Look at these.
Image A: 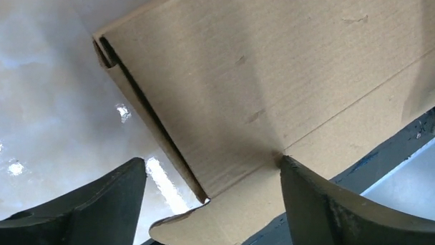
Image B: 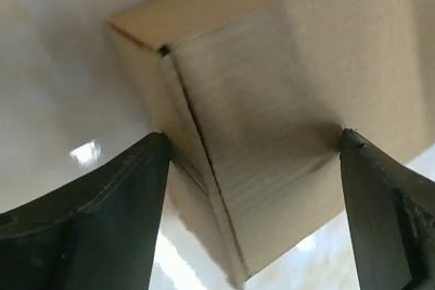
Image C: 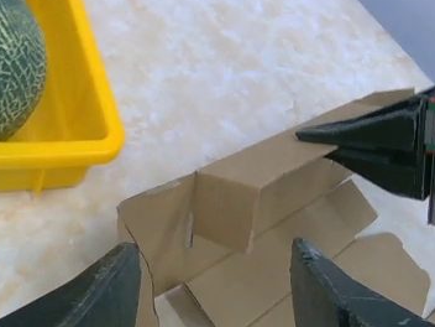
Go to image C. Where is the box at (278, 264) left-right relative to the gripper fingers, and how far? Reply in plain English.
It comes to 5.2 centimetres to the right.

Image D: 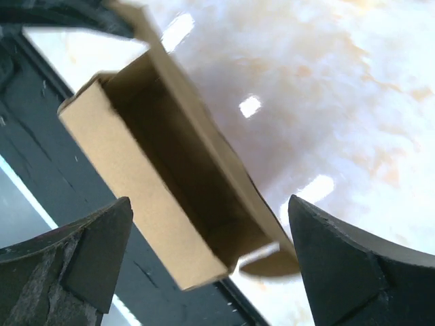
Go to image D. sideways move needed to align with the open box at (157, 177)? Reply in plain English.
Approximately 4.1 centimetres to the left.

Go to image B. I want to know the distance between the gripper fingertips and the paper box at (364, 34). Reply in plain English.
I'd put it at 5.3 centimetres.

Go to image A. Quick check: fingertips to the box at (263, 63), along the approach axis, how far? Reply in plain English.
2.1 centimetres or so.

